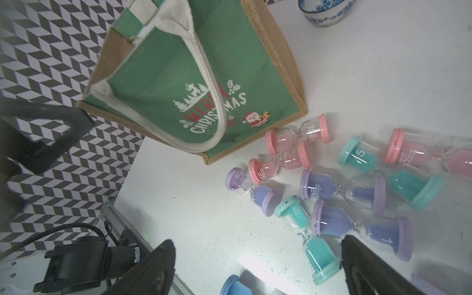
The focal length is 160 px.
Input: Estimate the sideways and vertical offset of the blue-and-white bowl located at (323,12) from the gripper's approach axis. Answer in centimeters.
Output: 14.6 centimeters to the right, then 17.7 centimeters up
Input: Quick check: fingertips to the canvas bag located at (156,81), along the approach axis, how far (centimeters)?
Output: about 14.2 centimeters
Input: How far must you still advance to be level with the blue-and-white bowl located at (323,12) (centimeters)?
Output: about 34.6 centimeters
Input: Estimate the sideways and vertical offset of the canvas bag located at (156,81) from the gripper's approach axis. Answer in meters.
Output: 0.108 meters to the left, then 0.073 meters up
